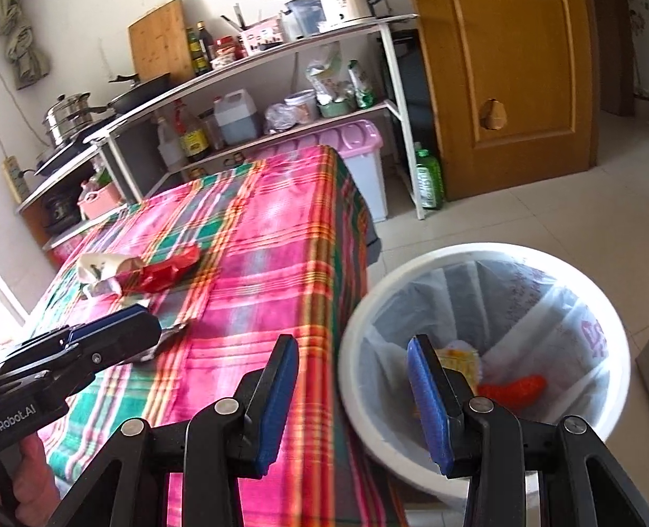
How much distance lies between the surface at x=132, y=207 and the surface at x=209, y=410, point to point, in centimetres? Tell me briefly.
Measured point to point, the surface at x=132, y=207 and the surface at x=209, y=410 are 70.4 centimetres apart.

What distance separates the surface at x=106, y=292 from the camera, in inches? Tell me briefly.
The surface at x=106, y=292 has a depth from the camera of 13.9 inches.

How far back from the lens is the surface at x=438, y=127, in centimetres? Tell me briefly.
The surface at x=438, y=127 sits 102.0 centimetres from the camera.

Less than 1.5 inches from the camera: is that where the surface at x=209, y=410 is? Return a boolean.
false

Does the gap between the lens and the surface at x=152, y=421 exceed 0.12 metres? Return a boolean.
true

